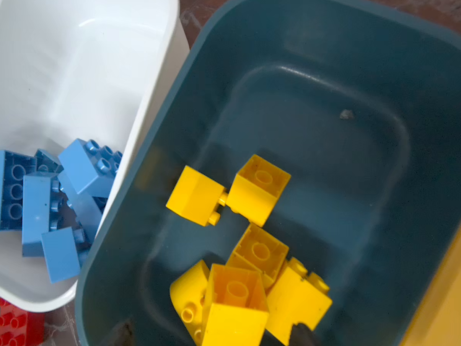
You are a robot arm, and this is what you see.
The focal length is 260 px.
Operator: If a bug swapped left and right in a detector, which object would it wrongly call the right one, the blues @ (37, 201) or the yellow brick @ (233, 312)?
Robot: the blues
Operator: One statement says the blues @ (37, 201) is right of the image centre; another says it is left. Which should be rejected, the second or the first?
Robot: the first
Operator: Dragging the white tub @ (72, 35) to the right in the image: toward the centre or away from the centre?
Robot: toward the centre
